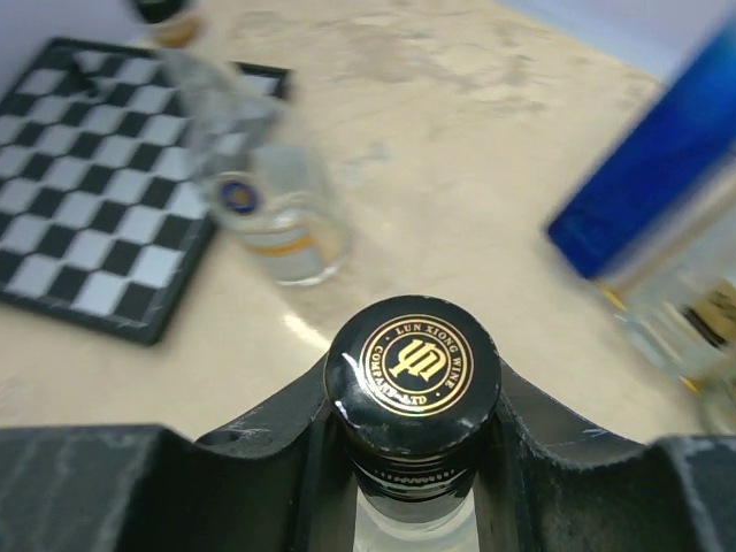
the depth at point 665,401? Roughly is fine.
The camera is 35 centimetres from point 665,401.

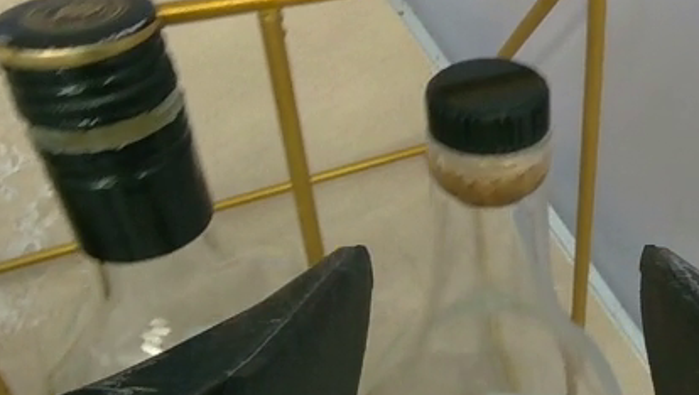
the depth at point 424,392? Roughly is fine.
The camera is 19 centimetres from point 424,392.

